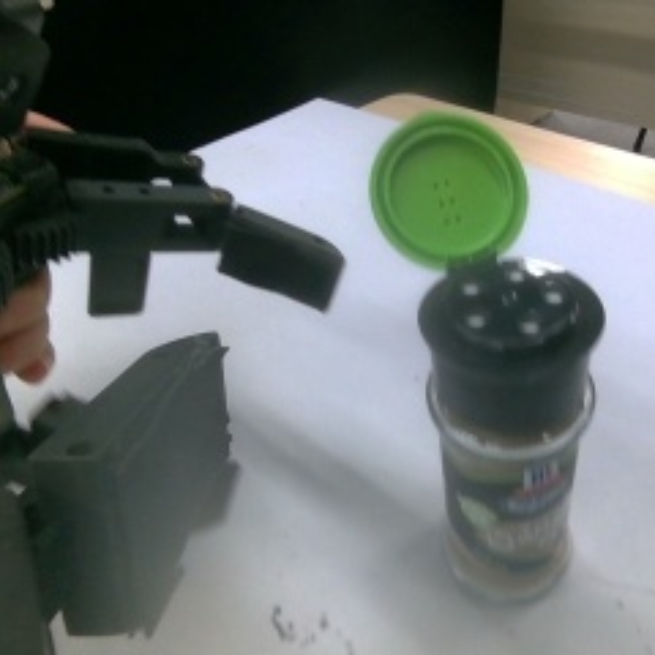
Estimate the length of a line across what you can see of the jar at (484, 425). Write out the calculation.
Physical span ≈ 3.5 cm
Endpoints: (433, 419), (579, 437)
Apparent span = √((579 - 433)² + (437 - 419)²) = 147 px
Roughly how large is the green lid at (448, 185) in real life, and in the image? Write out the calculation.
Physical span ≈ 4.0 cm
Endpoints: (371, 205), (522, 167)
Apparent span = √((522 - 371)² + (205 - 167)²) = 156 px
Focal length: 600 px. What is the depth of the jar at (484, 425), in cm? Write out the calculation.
Depth = focal length × physical span / apparent span = 600 × 3.5 / 147 = 14.3 cm
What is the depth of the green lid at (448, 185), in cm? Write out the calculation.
Depth = focal length × physical span / apparent span = 600 × 4.0 / 156 = 15.4 cm
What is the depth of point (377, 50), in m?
0.982
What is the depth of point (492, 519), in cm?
16.0
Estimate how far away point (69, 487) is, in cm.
6.2
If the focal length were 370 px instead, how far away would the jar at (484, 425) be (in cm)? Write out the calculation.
Depth = focal length × physical span / apparent span = 370 × 3.5 / 147 = 8.8 cm
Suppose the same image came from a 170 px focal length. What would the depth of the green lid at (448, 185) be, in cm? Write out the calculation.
Depth = focal length × physical span / apparent span = 170 × 4.0 / 156 = 4.4 cm
